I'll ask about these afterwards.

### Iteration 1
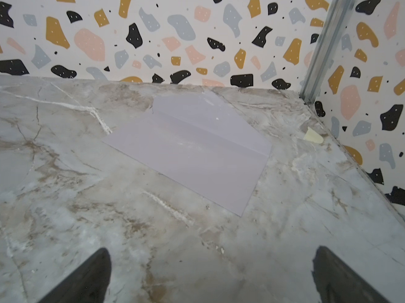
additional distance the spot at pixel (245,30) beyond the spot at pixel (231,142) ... 10.2 cm.
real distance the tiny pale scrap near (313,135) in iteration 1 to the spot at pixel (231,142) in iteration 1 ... 14.7 cm.
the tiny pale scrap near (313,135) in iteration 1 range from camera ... 34.3 cm.

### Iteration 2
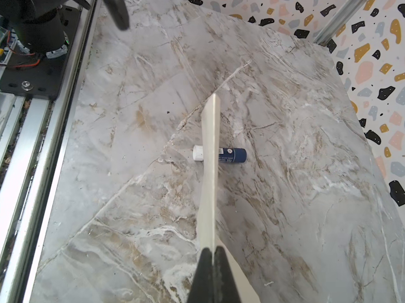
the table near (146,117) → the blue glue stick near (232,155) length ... 16.6 cm.
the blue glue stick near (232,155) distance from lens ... 37.0 cm.
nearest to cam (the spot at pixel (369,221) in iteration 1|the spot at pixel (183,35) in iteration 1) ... The spot at pixel (369,221) in iteration 1.
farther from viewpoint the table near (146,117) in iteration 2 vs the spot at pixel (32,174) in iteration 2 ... The table near (146,117) in iteration 2.

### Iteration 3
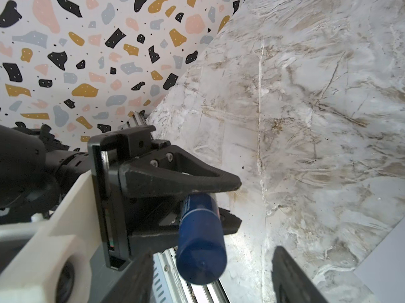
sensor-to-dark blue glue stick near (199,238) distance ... 10.5 cm.

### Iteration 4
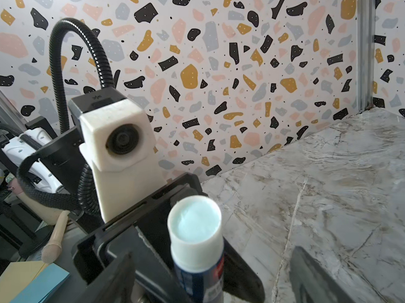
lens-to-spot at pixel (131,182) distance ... 14.9 cm.
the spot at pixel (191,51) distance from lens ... 58.6 cm.
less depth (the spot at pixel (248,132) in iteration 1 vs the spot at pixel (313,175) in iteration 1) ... The spot at pixel (313,175) in iteration 1.
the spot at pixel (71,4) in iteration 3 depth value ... 46.0 cm.

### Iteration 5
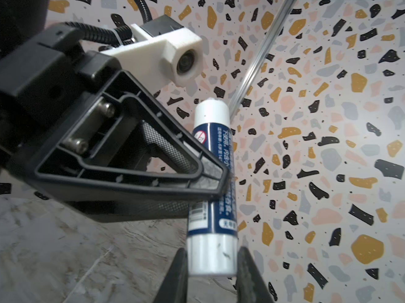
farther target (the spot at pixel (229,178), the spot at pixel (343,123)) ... The spot at pixel (343,123).
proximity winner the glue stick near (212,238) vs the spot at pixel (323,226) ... The glue stick near (212,238).
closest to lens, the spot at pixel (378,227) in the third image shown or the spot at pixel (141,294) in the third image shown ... The spot at pixel (141,294) in the third image shown.
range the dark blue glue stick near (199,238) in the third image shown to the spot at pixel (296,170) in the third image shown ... 28.4 cm.
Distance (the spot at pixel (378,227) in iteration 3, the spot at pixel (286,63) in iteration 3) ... 30.6 cm.
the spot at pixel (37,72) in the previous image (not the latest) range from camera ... 56.1 cm.
